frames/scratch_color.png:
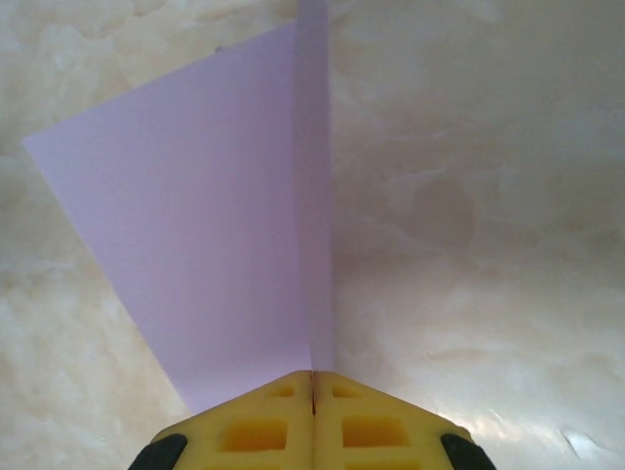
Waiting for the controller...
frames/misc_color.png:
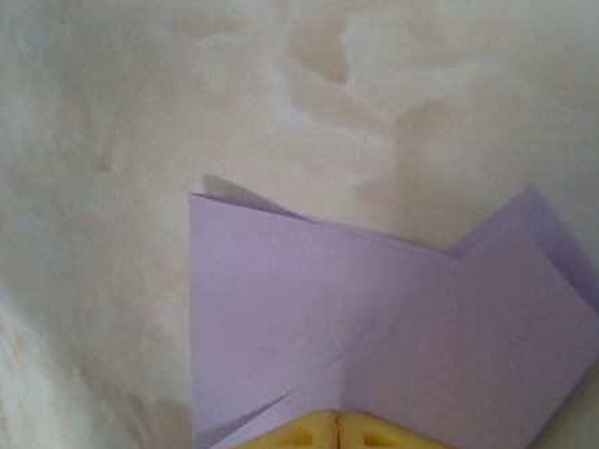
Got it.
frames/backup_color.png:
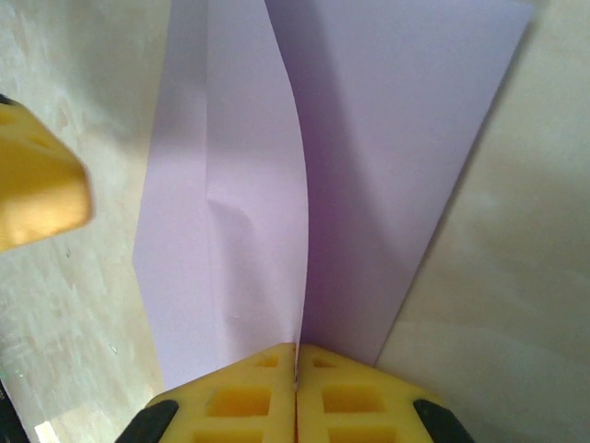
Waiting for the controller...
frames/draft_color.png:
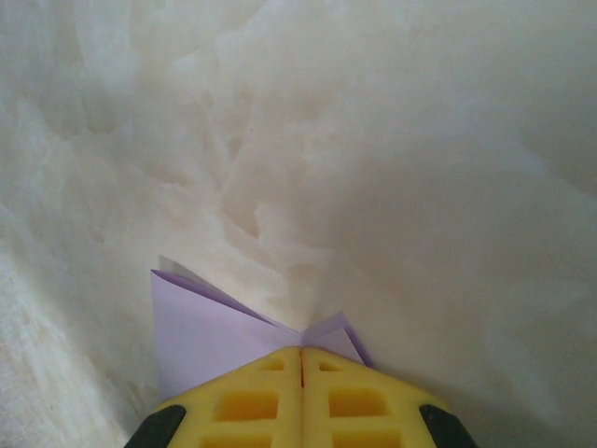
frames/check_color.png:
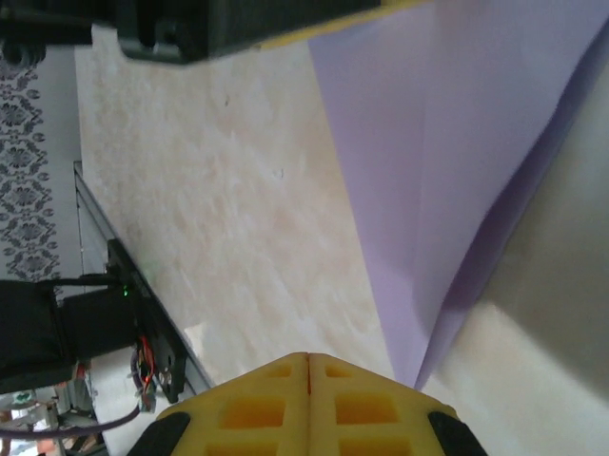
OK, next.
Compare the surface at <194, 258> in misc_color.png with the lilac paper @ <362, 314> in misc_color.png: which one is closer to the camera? lilac paper @ <362, 314> in misc_color.png
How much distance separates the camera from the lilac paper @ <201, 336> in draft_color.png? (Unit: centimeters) 11.7
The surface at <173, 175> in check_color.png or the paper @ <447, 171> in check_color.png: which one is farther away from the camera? surface at <173, 175> in check_color.png
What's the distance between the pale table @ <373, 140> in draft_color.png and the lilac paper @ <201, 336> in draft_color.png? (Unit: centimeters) 8.3
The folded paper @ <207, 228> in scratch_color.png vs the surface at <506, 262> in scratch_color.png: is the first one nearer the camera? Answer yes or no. no
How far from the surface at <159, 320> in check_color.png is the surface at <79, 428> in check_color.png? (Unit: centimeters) 11.0
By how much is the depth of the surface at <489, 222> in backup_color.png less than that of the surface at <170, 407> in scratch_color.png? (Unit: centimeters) 13.5
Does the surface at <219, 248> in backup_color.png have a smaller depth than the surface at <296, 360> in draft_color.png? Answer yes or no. no
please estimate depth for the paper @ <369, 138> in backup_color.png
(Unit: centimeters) 7.4
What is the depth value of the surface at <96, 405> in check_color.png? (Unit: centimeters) 80.4
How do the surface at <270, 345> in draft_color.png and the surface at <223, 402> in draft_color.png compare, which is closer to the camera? surface at <223, 402> in draft_color.png
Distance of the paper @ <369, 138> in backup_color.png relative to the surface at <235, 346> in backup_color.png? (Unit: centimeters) 7.0
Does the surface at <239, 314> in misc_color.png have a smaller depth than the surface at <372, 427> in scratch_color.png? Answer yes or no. no
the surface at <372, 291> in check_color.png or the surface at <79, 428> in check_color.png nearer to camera surface at <372, 291> in check_color.png
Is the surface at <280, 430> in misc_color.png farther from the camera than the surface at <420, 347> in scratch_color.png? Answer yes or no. no
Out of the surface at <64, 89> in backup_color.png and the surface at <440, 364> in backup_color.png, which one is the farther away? surface at <64, 89> in backup_color.png
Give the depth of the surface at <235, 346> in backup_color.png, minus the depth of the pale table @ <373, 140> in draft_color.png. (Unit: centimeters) 3.7
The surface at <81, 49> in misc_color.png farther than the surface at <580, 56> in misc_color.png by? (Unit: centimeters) 9.1
